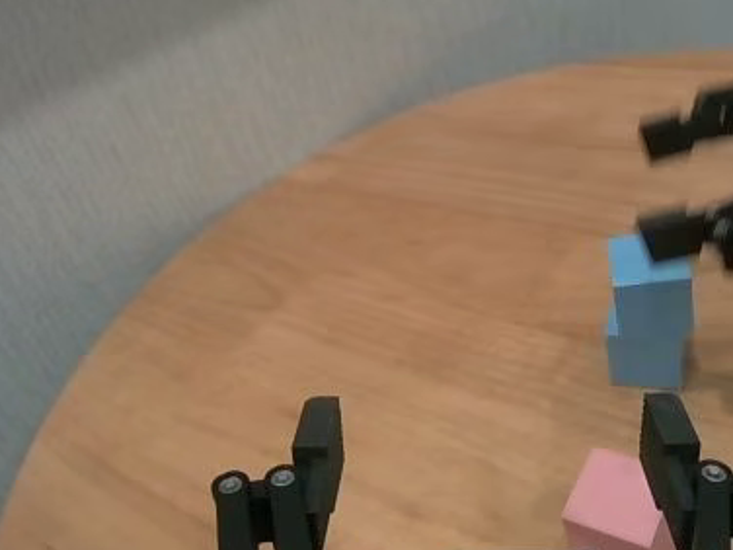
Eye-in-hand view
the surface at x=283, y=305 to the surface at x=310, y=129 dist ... 0.178 metres
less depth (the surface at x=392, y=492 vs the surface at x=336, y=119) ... The surface at x=392, y=492
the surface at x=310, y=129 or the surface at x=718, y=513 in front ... The surface at x=718, y=513
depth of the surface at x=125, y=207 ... 0.503 metres
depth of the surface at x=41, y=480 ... 0.382 metres
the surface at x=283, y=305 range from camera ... 0.435 metres
